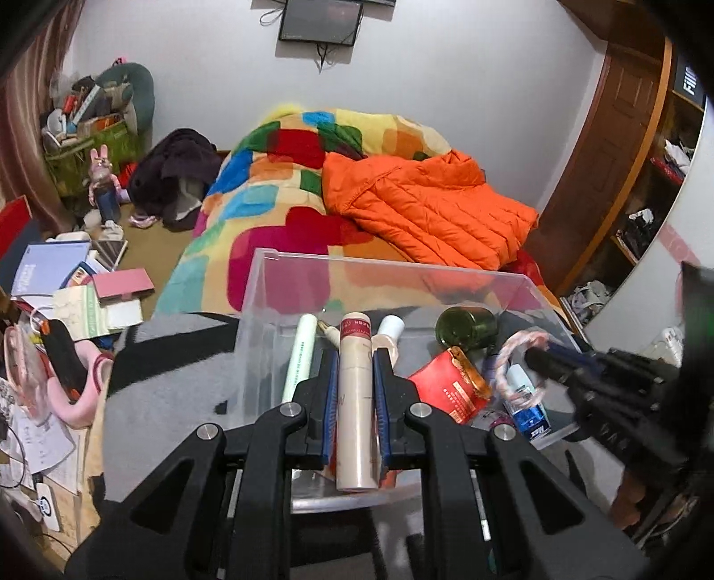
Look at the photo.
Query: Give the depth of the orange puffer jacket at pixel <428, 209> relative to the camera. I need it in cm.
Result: 51.2 centimetres or so.
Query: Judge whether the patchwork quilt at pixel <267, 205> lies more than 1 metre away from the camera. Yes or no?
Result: No.
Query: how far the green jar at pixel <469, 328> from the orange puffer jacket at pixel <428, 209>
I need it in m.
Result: Somewhere around 0.358 metres.
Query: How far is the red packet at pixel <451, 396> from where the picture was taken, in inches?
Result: Its depth is about 7.0 inches.
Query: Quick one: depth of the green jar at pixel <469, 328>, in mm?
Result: About 210 millimetres from the camera.
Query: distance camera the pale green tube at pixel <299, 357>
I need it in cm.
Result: Close to 19.3 centimetres.
